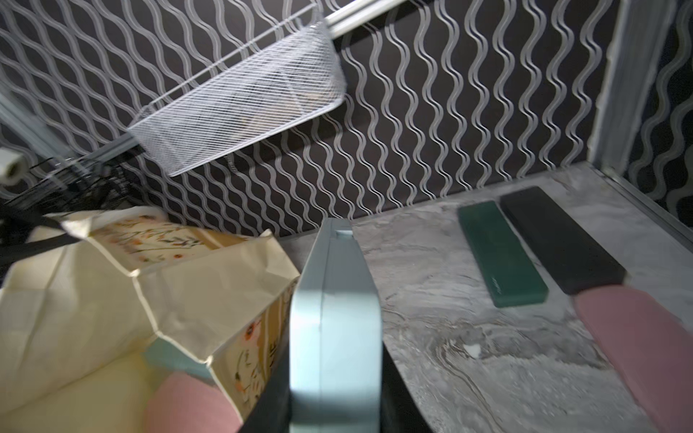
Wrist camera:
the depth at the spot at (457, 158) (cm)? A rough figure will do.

55 centimeters.

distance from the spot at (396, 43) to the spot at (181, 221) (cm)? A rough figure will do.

I get 79 centimeters.

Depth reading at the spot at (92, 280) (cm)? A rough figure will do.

The spot at (92, 280) sits about 33 centimeters away.

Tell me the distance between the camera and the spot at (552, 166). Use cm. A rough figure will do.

I'd say 52 centimeters.

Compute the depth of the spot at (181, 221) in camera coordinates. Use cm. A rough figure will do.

The camera is 80 centimeters from the spot at (181, 221).

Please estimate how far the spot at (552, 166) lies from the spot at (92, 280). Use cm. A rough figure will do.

Close to 85 centimeters.

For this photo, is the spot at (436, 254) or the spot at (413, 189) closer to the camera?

It looks like the spot at (436, 254) is nearer.

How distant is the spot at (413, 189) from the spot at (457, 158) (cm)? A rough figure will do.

approx 12 centimeters

